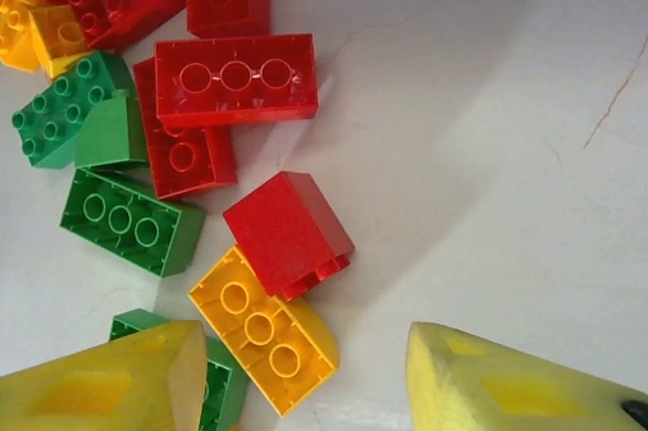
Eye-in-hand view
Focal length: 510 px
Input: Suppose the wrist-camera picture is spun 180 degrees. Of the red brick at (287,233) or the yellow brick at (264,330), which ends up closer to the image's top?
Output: The yellow brick.
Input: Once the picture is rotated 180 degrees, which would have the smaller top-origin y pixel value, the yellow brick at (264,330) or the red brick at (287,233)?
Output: The yellow brick.
